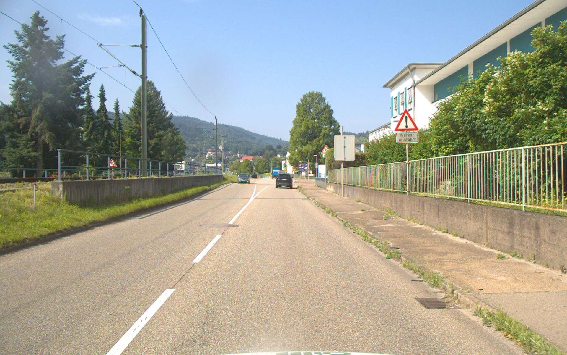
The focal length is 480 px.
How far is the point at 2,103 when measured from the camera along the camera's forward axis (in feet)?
169

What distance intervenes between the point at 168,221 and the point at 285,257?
7.81m

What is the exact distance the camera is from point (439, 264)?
25.8 ft

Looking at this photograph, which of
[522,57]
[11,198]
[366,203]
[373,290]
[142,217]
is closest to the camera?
[373,290]

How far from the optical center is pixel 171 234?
41.3 feet

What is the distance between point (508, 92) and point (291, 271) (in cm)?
690

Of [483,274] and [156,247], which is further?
[156,247]

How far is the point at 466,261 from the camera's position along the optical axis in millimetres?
7968

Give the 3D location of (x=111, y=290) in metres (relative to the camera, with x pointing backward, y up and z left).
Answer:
(-6.39, -1.47, 2.37)

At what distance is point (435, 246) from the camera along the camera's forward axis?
9.85 metres

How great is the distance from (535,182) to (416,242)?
301 centimetres

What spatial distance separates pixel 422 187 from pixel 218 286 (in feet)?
31.3

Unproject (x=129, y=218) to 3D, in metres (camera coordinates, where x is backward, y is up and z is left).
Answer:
(-16.59, -1.46, 5.52)

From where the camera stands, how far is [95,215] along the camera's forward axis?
14491 millimetres

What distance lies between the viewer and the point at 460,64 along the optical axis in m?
26.0

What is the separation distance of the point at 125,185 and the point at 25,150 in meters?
36.0

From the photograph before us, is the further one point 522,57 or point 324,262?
point 522,57

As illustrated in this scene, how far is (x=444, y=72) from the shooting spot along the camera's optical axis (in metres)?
28.0

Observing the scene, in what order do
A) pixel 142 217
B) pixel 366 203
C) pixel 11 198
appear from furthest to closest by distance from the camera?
pixel 366 203 → pixel 142 217 → pixel 11 198

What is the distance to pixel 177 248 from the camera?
399 inches

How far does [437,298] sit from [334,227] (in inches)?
320

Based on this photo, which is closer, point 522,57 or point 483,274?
point 483,274

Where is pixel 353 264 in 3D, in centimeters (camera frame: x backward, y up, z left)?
(-847, -153, -115)
